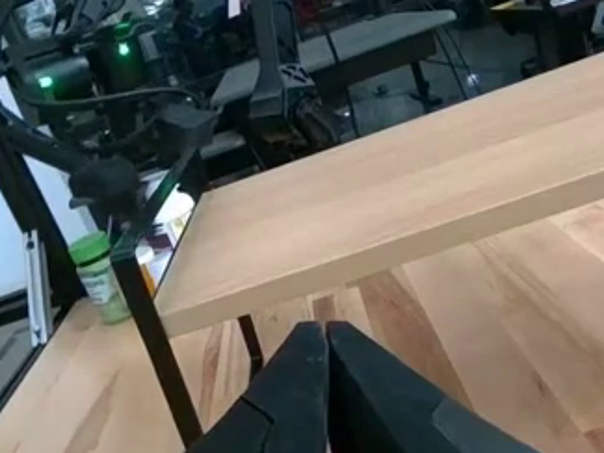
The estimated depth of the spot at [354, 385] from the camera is 8.0 centimetres.
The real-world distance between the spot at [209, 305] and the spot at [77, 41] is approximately 36.9 centimetres.
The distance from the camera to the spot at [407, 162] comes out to 33.9 centimetres.
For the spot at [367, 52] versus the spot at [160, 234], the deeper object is the spot at [367, 52].
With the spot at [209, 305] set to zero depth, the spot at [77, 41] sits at 26.9 centimetres.
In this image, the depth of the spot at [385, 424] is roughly 6.8 centimetres.
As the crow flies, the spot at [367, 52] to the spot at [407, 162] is 79.0 centimetres.
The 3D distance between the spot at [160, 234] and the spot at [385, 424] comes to 25.9 centimetres.
